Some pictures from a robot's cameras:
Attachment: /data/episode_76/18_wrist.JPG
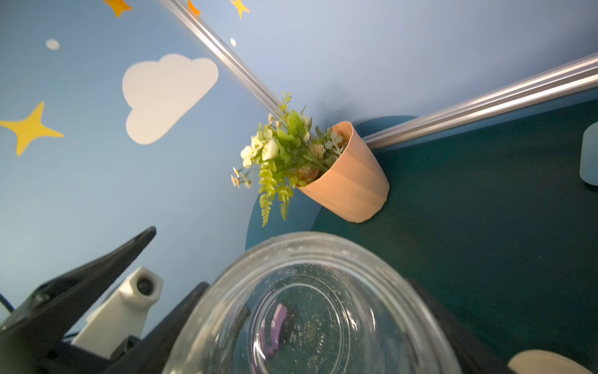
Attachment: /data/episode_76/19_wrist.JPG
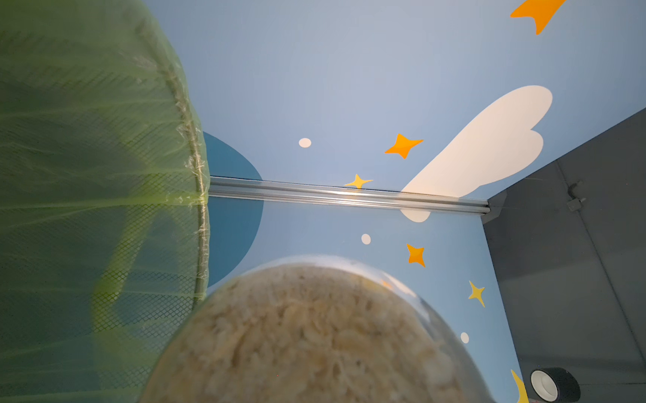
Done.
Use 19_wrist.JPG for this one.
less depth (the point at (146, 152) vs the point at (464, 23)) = The point at (146, 152)
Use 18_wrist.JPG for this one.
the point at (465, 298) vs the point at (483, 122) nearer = The point at (465, 298)
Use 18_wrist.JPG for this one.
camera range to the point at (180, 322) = 6.7 centimeters
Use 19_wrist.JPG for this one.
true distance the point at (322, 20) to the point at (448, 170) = 41.5 centimeters
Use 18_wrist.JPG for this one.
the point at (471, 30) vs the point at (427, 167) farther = The point at (427, 167)
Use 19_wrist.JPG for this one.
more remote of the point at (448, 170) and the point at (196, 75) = The point at (448, 170)
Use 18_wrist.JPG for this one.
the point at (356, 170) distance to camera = 45.8 centimeters
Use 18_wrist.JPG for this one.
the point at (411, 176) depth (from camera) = 50.8 centimeters
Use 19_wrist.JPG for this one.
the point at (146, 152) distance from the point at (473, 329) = 70.6 centimeters
